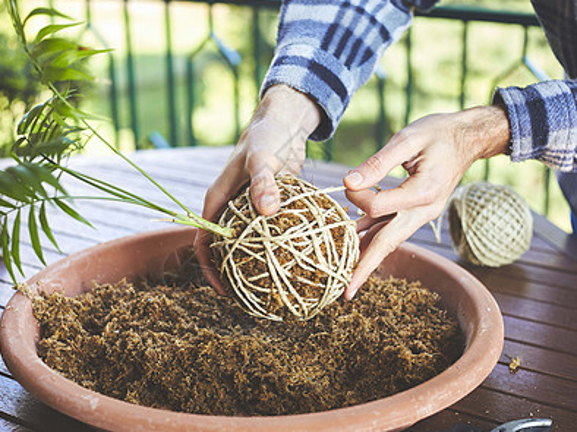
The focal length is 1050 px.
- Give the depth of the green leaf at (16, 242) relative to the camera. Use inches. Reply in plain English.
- The range from the camera to the green leaf at (16, 242) is 32.2 in.
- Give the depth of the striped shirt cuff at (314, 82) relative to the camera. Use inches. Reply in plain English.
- The range from the camera to the striped shirt cuff at (314, 82) is 40.6 in.
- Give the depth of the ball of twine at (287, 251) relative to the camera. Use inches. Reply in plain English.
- The range from the camera to the ball of twine at (287, 251) is 33.8 in.
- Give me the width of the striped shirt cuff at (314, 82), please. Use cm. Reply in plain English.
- In reality, the striped shirt cuff at (314, 82) is 8.9 cm wide.
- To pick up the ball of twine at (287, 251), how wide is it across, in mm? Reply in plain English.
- The ball of twine at (287, 251) is roughly 118 mm across.
